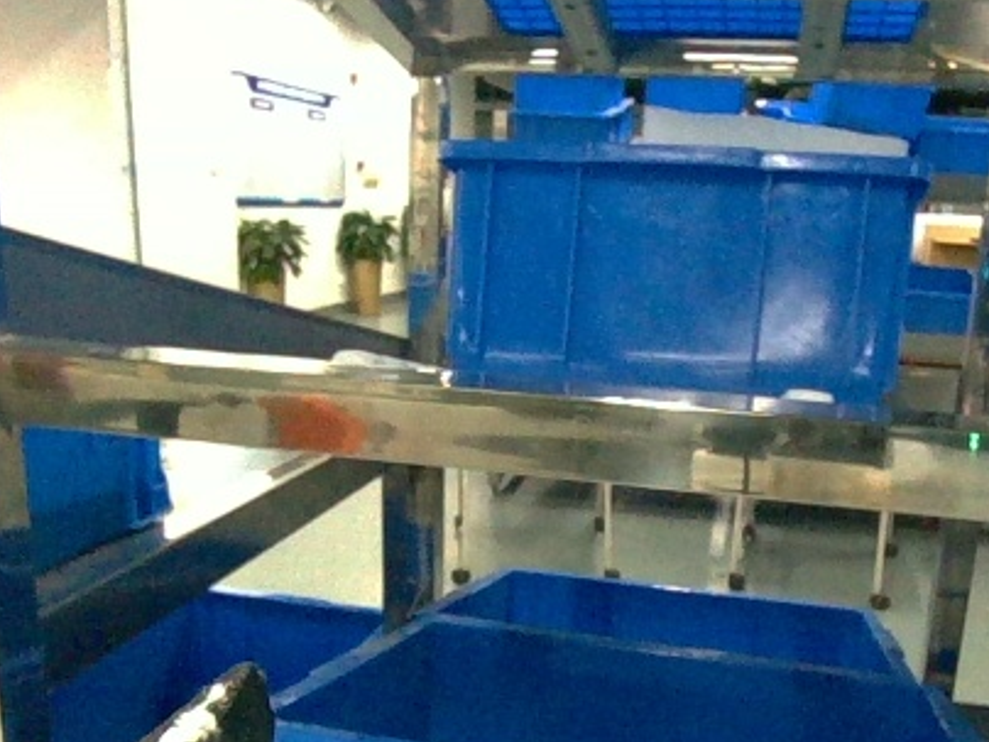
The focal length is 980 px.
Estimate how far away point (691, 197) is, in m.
0.694
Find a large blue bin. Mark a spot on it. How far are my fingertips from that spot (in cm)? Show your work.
Where the fingertips would meet: pixel (687, 690), depth ≈ 10.0 cm
Large blue bin: pixel (769, 628), depth ≈ 118.3 cm
Ahead = object depth - fingertip depth = 118.3 - 10.0 = 108.3 cm
Right of the fingertips ≈ 19.3 cm
Down from the fingertips ≈ 17.0 cm
Total distance = sqrt(ahead^2 + right^2 + down^2) = sqrt(108.3^2 + 19.3^2 + 17.0^2) = 111.3 cm
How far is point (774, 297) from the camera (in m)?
0.695
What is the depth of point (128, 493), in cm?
82.7
